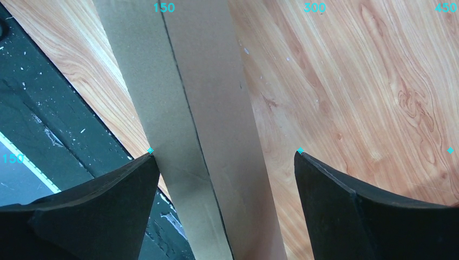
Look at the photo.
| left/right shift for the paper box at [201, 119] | 0.7 centimeters left |
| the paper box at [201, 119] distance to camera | 11.4 centimeters |
